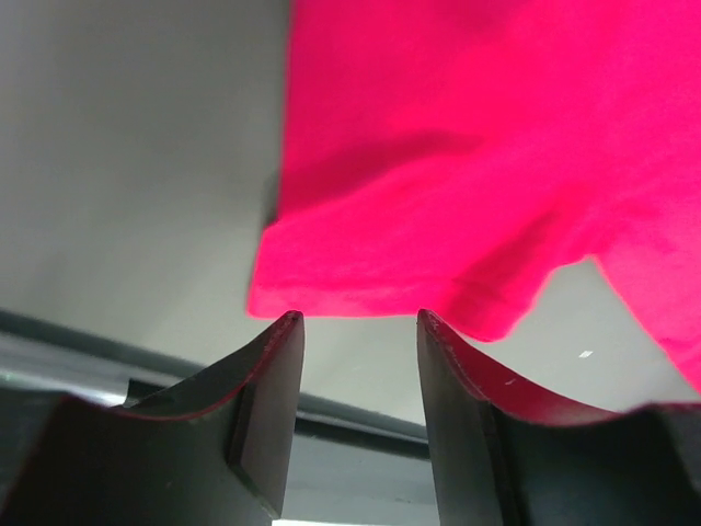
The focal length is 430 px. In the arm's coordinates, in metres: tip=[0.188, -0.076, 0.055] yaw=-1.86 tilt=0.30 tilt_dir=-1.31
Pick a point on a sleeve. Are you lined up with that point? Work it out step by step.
Sleeve: pixel (383, 252)
Where the gripper would land: (331, 235)
Offset right in the image: about 0.024 m
Offset up in the image: about -0.015 m
Image right, in the arm's axes = (cos(yaw), sin(yaw)) = (cos(-1.86), sin(-1.86)) = (-0.285, -0.958)
Image up, in the arm's axes = (-sin(yaw), cos(yaw)) = (0.958, -0.285)
Move = offset right * image right + offset up * image up = 0.024 * (-0.285, -0.958) + (-0.015) * (0.958, -0.285) = (-0.021, -0.019) m
New position = tip + move = (0.188, -0.076) + (-0.021, -0.019) = (0.167, -0.095) m
Length of the move = sqrt((-0.021)^2 + (-0.019)^2) = 0.028 m
Lined up (within 0.02 m)? 0.028 >= 0.02, so no
